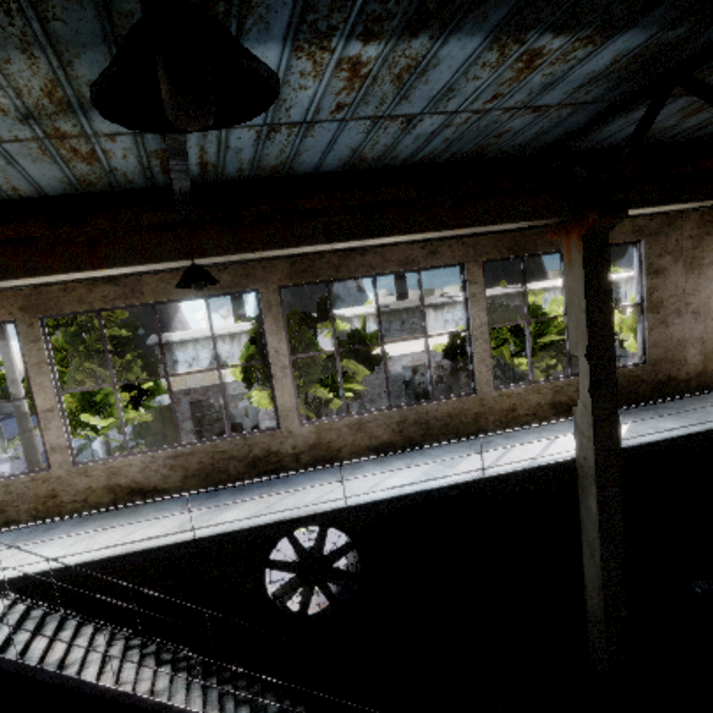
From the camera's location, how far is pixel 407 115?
8.70m

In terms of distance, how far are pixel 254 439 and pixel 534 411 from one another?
19.3 feet

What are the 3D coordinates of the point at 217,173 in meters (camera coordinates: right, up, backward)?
(-2.34, 2.98, -9.83)

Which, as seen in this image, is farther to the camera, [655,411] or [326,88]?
[655,411]

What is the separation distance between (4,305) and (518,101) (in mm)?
8668

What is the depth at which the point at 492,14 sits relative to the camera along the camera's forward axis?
635 centimetres

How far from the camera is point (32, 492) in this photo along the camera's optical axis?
9392mm

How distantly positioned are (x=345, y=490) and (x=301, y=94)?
18.8ft

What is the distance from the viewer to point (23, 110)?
259 inches

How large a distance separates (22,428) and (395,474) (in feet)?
31.4

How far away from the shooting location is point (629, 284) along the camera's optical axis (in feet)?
212

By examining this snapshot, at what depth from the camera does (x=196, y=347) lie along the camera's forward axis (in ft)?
171

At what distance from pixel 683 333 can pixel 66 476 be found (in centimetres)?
1305

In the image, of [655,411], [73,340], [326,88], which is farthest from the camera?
[73,340]

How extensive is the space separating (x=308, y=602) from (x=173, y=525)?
374 centimetres

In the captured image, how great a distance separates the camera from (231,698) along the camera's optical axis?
642 cm

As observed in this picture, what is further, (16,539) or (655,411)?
(655,411)

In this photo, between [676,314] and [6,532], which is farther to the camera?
[676,314]

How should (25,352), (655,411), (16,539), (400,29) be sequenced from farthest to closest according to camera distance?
(655,411) → (25,352) → (16,539) → (400,29)

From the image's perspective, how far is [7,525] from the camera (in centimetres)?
928

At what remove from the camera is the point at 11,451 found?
168 feet

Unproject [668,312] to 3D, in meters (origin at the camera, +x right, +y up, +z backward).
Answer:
(6.77, 0.86, -12.80)

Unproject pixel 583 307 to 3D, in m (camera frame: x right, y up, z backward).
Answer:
(3.37, 0.67, -8.73)
